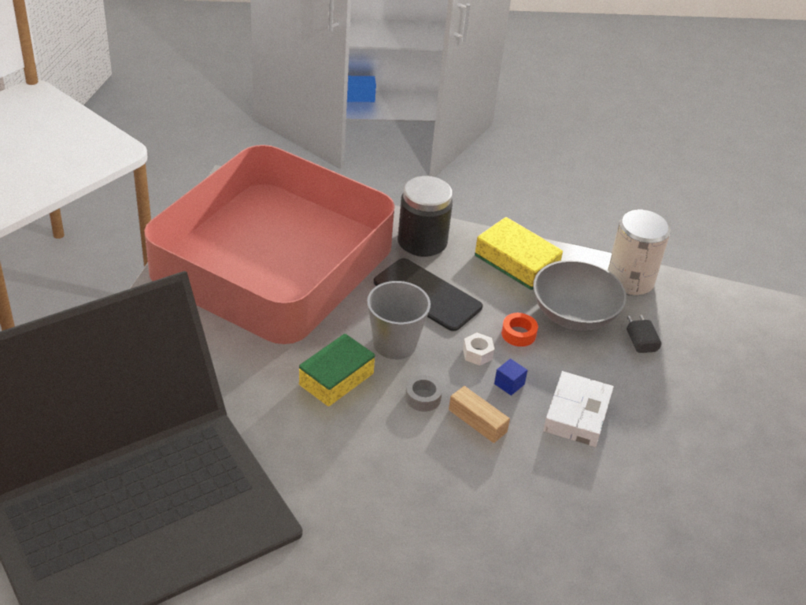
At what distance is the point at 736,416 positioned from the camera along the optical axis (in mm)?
1516

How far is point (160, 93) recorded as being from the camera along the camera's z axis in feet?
11.34

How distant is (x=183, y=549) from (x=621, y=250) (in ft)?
2.49

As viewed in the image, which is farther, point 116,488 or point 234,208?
point 234,208

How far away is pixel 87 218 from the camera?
9.815ft

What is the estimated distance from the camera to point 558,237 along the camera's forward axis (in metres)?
3.07

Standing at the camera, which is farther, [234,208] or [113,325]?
[234,208]

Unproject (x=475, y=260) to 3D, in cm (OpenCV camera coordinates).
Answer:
(11.0, -6.4, 171.8)

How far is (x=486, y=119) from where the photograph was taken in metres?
3.40

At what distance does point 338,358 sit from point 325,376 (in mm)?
39

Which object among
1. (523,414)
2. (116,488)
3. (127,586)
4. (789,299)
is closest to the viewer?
(127,586)

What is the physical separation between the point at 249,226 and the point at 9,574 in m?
0.67

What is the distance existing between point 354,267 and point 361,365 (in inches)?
7.43

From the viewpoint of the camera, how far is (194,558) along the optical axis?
1.28 meters

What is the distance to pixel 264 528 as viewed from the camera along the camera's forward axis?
51.73 inches

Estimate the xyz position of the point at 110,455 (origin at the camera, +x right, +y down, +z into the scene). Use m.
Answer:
(-0.356, 0.186, 1.372)

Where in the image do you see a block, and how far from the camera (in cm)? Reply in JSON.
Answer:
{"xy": [478, 414], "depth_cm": 144.7}

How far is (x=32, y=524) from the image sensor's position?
1296 millimetres

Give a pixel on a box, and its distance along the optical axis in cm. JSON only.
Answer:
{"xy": [578, 409], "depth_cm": 146.9}
